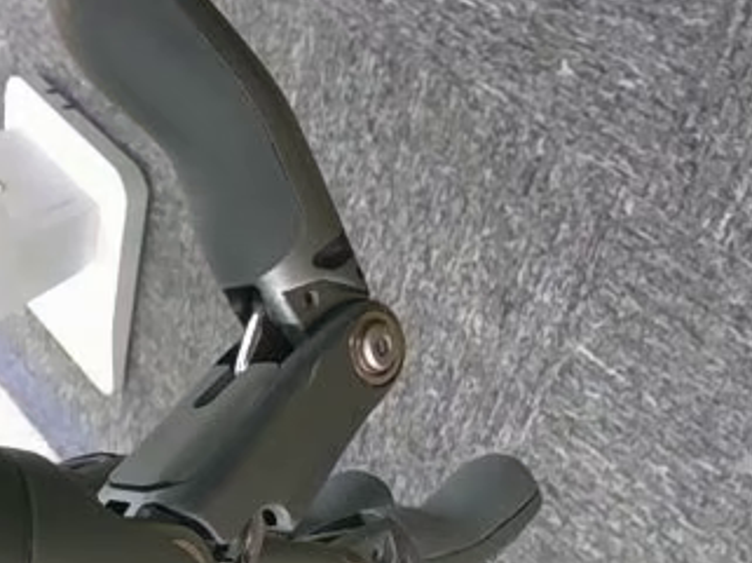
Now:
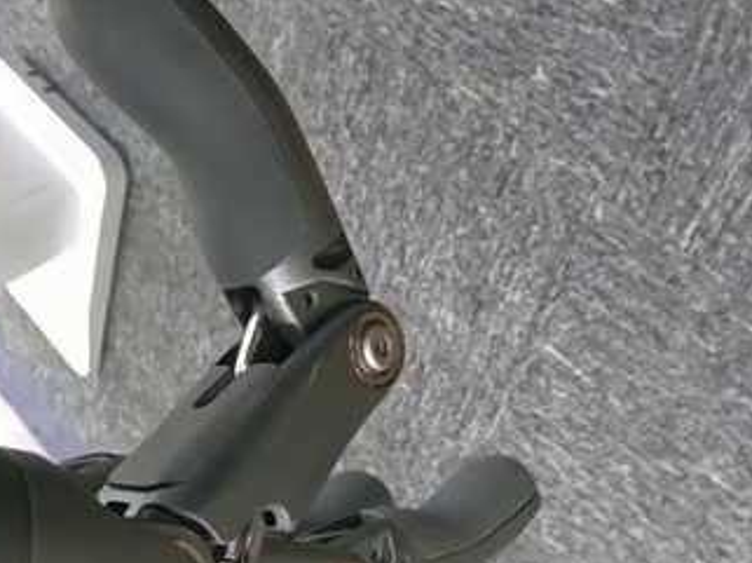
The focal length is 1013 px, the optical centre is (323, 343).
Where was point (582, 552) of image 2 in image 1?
[620, 557]
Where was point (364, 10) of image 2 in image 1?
[384, 12]
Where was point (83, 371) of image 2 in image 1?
[107, 390]
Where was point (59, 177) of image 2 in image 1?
[80, 193]
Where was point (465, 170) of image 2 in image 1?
[490, 169]
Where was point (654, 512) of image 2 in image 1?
[695, 514]
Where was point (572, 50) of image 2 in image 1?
[598, 42]
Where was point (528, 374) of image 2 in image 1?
[560, 375]
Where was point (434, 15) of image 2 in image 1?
[456, 13]
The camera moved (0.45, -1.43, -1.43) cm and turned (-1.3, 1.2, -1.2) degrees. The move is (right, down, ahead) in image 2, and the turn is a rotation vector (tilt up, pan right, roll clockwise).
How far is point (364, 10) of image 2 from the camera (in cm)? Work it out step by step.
Match in image 1: (384, 12)
Lens distortion: small
Corrected for the turn = (384, 12) rotated by (1.3, -1.2, 1.2) degrees = (370, -12)
Shift in y = -12 - 10 = -22 px
Pixels from centre = -12 - 343 = -355 px
Depth = (focal length * move down - pixels from centre * move ahead) / shift = (1013 * (-1.43) - (-355) * (-1.43)) / (-22) = (-1448.59 - 507.65) / (-22) = -1956.24 / (-22) = 88.9 cm
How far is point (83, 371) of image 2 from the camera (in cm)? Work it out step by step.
Match in image 1: (107, 390)
Lens distortion: small
Corrected for the turn = (107, 390) rotated by (1.3, -1.2, 1.2) degrees = (84, 362)
Shift in y = 362 - 371 = -9 px, too small to triangulate
Estimated depth ~ 147.6 cm
